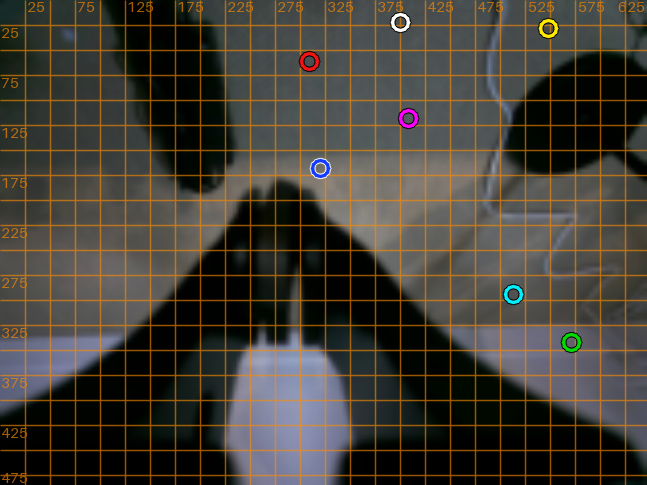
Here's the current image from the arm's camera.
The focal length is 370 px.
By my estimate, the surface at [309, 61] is 219 mm from the camera.
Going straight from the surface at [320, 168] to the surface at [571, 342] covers 396 mm.
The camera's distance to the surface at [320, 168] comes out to 272 mm.
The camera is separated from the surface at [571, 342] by 467 mm.
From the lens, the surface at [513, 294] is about 412 mm away.
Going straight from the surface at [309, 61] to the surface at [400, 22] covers 55 mm.
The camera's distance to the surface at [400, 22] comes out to 213 mm.
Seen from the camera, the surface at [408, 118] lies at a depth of 256 mm.
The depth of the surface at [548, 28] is 230 mm.
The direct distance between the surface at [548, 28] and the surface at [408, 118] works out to 91 mm.
